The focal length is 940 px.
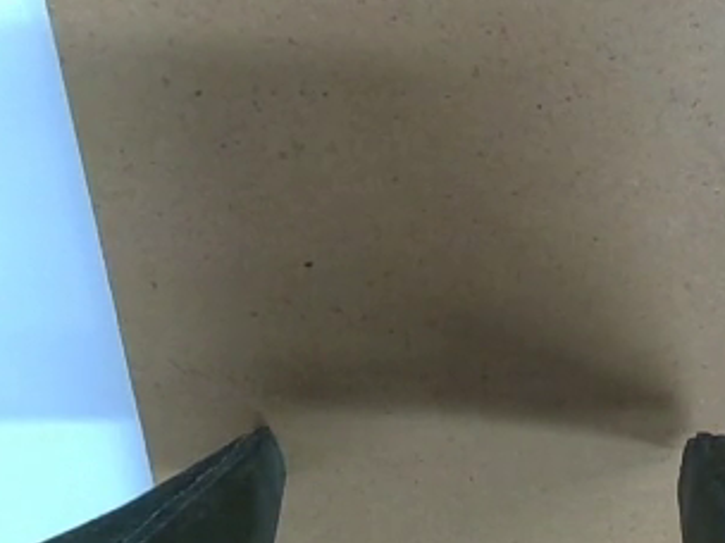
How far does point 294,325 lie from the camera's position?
14.8 centimetres

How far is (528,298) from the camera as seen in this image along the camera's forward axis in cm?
14.2

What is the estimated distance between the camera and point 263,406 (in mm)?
155

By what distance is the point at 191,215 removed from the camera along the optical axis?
141 mm

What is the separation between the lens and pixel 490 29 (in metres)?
0.12

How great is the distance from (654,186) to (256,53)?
2.26 inches

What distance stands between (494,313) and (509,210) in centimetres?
1.8

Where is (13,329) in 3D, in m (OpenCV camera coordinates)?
(-0.056, 0.010, 0.163)

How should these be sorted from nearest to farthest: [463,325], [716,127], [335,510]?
1. [716,127]
2. [463,325]
3. [335,510]

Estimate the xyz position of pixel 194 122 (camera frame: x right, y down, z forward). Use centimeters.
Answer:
(-2.2, -2.0, 13.5)

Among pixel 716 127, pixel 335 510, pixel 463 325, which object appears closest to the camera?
pixel 716 127

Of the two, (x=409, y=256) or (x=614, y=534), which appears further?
(x=614, y=534)

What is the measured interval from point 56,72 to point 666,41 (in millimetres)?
83

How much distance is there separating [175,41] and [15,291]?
2.11 inches

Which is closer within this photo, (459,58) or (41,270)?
(459,58)

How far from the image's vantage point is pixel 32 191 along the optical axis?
149 mm

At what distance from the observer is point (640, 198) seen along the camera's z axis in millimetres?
132

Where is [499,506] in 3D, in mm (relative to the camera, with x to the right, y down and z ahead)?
(24, 42, 163)

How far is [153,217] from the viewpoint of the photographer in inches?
5.60

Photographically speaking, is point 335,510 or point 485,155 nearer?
point 485,155

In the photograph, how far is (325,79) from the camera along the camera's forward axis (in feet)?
0.43

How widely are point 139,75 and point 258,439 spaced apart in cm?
5.4
